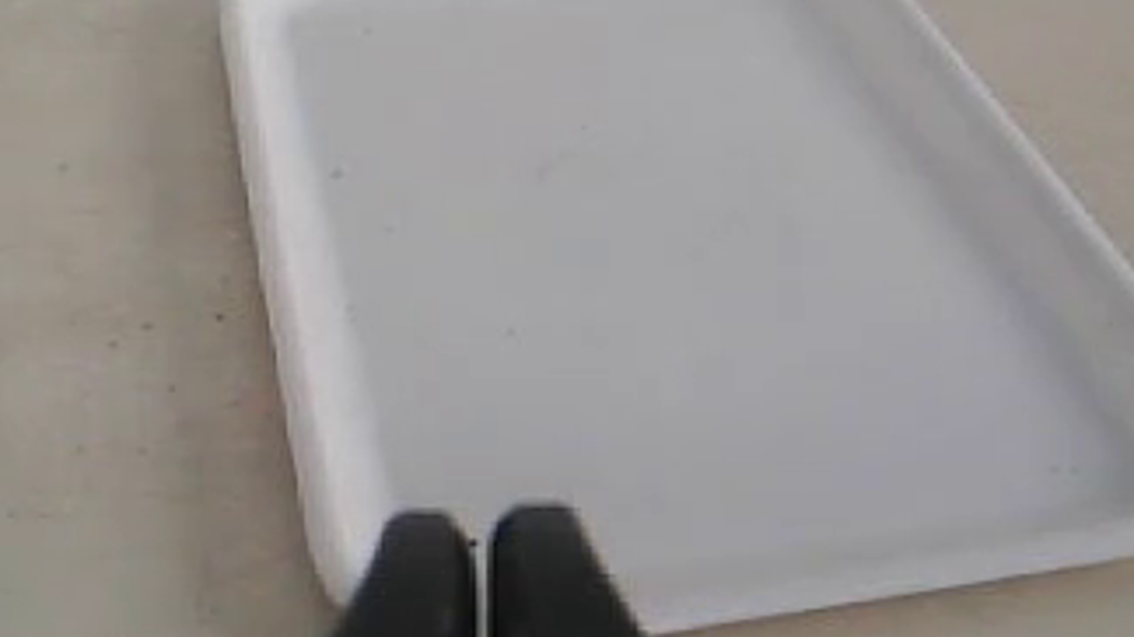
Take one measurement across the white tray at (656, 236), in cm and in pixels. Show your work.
Real span ~ 19.5 cm
Opposite edges: (275, 323), (1074, 199)
Span in the image = sqrt((1074 - 275)**2 + (323 - 199)**2) = 809 px
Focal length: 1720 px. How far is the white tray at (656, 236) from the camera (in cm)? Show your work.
Distance from the camera = focal length * real span / span in the image = 1720 * 19.5 / 809 = 41.5 cm
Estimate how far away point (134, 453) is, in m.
0.368
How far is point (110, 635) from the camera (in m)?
0.329
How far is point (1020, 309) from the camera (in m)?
0.411
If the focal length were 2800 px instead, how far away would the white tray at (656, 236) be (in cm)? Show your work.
Distance from the camera = focal length * real span / span in the image = 2800 * 19.5 / 809 = 67.5 cm
